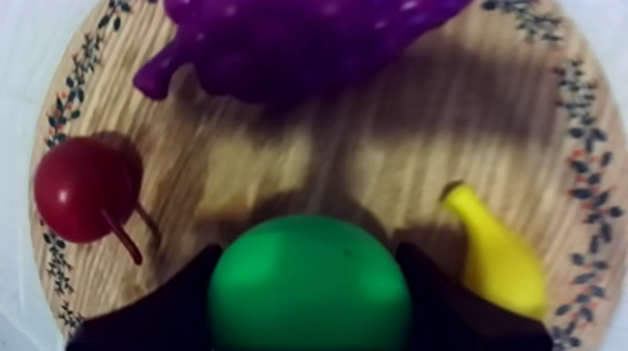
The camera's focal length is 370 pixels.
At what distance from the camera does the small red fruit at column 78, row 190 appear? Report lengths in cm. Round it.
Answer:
12 cm
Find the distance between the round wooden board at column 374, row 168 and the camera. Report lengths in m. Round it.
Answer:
0.14 m
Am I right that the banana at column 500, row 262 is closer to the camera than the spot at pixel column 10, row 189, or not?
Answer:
Yep
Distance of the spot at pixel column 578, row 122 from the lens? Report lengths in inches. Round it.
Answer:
5 in
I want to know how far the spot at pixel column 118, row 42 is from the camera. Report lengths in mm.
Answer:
146 mm
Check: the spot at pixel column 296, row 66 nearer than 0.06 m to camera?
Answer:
Nope
